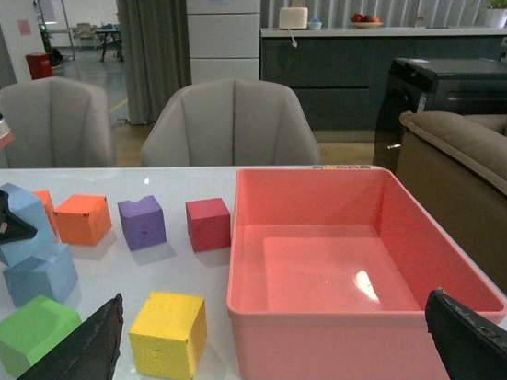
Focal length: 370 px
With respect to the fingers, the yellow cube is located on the left.
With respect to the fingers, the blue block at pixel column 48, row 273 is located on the left.
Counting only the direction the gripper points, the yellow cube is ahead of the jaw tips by 17.5 cm.
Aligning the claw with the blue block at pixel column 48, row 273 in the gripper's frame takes 22.8 cm to the left and 20.7 cm down.
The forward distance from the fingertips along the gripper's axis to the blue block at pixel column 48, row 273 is 27.3 cm.
